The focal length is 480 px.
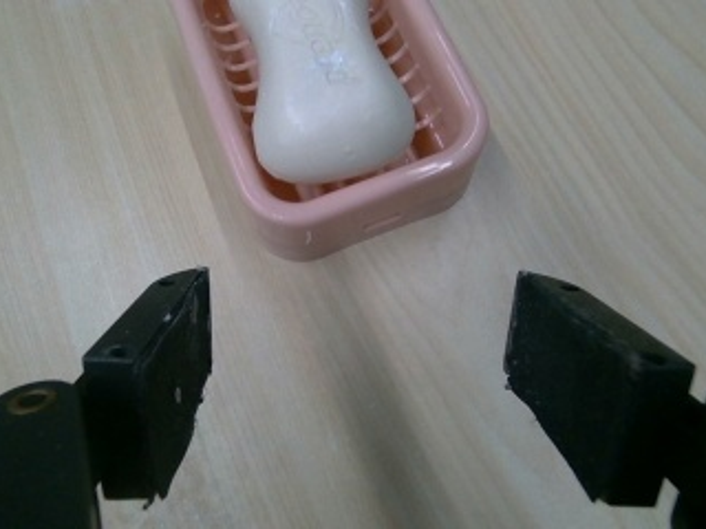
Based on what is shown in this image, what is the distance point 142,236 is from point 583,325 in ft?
0.502

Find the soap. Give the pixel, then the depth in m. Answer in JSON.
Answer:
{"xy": [325, 93], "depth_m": 0.142}

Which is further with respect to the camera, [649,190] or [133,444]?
[649,190]

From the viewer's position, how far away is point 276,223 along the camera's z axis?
0.491 ft

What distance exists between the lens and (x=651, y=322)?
17.5cm

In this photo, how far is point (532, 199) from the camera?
7.29 inches

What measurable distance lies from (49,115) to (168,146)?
0.180 feet

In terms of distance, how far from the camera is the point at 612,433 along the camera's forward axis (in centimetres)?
7.3

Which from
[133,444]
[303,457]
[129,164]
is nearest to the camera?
[133,444]

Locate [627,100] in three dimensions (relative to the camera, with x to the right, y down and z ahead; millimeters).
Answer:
(108, -65, 197)

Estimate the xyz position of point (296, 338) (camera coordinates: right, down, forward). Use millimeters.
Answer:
(-20, 26, 169)

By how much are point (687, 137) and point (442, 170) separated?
0.109 meters

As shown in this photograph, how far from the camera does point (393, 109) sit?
145 mm

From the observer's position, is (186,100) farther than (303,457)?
Yes

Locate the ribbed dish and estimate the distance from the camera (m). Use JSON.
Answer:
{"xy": [376, 214], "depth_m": 0.162}

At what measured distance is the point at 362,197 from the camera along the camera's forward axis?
15.1 cm

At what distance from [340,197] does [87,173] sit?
0.355 ft

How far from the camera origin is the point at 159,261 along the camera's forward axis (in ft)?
0.571

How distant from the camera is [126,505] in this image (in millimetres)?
153
